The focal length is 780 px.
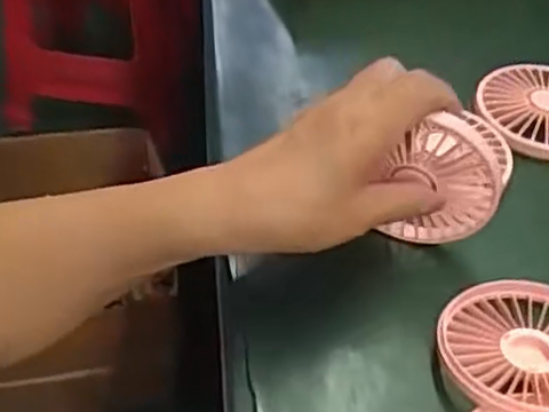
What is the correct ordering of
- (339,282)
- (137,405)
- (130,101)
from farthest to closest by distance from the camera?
(130,101), (137,405), (339,282)

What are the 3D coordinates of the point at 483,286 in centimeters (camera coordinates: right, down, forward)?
(10.9, 4.2, 41.3)

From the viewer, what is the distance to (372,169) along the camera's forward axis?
36.9 cm

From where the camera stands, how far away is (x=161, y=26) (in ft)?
4.35

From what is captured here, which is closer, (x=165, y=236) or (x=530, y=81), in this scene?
(x=165, y=236)

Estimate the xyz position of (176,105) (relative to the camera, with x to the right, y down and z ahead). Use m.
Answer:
(-0.150, -0.154, 1.203)

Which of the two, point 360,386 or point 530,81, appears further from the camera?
point 530,81

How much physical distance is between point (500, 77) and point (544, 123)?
45 millimetres

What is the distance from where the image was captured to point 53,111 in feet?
4.48

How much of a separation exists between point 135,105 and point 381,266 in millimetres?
900

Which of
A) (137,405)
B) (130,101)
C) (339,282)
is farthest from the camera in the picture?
(130,101)

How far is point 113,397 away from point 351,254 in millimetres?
713

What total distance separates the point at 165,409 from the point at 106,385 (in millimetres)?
86

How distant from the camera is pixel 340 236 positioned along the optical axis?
36.7 centimetres

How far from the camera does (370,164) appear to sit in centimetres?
36.6

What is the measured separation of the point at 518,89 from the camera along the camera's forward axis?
0.52 m

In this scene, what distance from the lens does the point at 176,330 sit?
1.03 meters

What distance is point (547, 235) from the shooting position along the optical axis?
46.4cm

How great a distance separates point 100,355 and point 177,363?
0.368ft

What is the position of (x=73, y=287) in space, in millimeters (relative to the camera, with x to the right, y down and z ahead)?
(-101, 41, 393)

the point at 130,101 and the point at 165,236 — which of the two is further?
the point at 130,101

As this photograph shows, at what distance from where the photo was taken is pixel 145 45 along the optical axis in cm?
137.9
